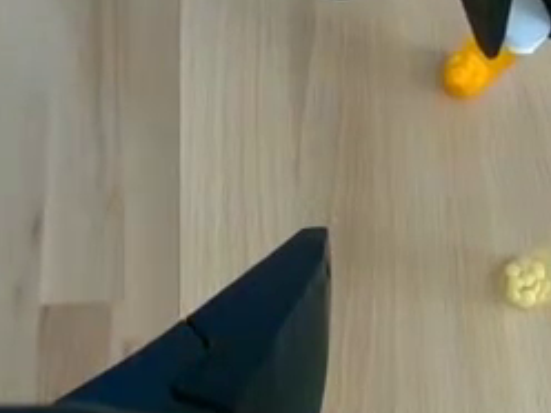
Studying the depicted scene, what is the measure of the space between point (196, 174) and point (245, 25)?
0.073 meters

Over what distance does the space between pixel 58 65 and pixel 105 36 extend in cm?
3.4

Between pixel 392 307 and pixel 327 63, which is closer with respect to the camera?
pixel 392 307

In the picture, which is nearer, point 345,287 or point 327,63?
point 345,287

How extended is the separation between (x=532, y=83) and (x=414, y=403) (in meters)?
0.162

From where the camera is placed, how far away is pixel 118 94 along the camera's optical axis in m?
0.463

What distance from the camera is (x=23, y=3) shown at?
1.538 feet

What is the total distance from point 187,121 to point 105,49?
18.4 cm

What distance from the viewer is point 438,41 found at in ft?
1.105

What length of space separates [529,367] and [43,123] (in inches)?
12.24

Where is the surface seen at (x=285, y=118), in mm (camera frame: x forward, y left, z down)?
(317, -5, -39)

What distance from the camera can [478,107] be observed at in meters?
0.331

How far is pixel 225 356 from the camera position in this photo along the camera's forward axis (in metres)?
0.070

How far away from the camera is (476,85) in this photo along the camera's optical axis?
1.066 ft

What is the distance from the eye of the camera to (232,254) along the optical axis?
0.299m

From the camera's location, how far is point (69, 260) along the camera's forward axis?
43.6 centimetres

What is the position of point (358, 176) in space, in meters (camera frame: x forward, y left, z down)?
(0.315, -0.037, -0.013)

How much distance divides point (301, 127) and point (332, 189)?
3.1 centimetres

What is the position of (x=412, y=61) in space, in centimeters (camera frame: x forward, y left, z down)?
(33.2, -6.5, -6.9)

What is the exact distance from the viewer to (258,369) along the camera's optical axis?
0.224 feet
